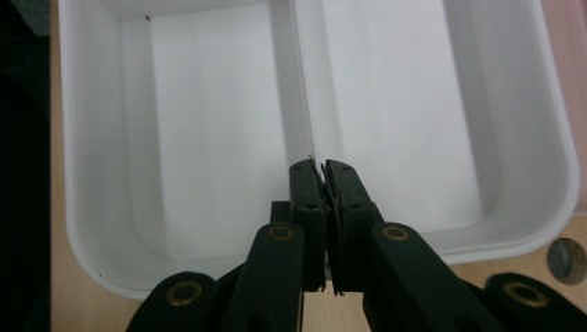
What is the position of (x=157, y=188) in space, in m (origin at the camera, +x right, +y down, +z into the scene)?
(-0.093, 0.015, 0.206)

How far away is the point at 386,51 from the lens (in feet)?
0.718

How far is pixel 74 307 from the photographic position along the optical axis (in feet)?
0.914

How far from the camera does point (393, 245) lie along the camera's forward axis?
0.073 m

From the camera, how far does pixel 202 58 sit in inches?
8.67

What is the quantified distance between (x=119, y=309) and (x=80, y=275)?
49mm

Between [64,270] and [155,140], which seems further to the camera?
[64,270]

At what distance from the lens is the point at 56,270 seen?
0.931 feet

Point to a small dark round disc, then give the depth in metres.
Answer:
(565, 257), 0.326 metres

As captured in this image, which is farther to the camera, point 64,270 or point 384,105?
point 64,270

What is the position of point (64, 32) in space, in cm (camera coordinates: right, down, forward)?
(-12.5, -7.4, 16.3)

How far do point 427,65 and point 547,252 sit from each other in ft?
0.875

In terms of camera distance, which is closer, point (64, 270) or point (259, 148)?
point (259, 148)

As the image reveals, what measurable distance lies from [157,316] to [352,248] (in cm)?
5.1

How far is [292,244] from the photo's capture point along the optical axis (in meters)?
0.073

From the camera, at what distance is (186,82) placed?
0.218 metres

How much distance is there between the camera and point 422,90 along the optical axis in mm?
213

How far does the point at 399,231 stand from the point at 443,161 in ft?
0.480
